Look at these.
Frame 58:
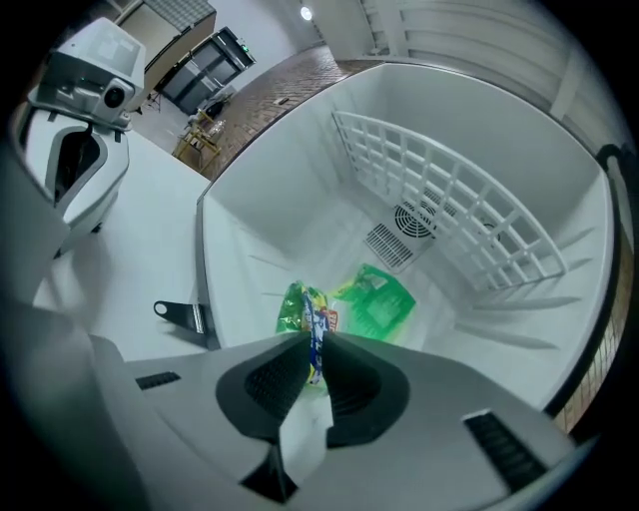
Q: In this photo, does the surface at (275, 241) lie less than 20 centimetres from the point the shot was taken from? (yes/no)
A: No.
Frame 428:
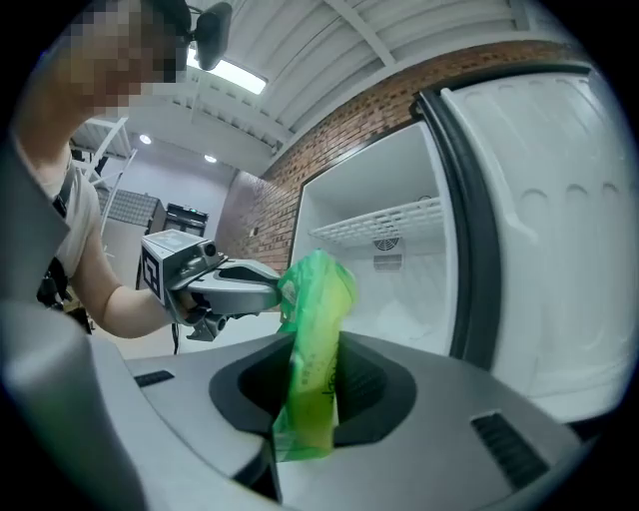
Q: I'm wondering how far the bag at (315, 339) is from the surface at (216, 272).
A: 13.6 centimetres.
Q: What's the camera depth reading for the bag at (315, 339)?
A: 9.4 centimetres.
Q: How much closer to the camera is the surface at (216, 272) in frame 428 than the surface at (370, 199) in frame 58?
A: 14.1 centimetres.
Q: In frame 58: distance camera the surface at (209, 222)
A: 17.2 centimetres.
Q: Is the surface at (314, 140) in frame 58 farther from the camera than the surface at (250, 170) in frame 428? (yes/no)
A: No.
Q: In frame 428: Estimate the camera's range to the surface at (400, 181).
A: 33.2 centimetres.
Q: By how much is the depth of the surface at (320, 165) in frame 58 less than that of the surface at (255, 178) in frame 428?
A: 215.5 centimetres.
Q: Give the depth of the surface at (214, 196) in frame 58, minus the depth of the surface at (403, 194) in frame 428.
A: -15.6 centimetres.
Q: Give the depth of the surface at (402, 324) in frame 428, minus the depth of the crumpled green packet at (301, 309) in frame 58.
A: 20.0 centimetres.
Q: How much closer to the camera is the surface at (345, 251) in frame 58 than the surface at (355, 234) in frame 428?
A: 12.2 centimetres.
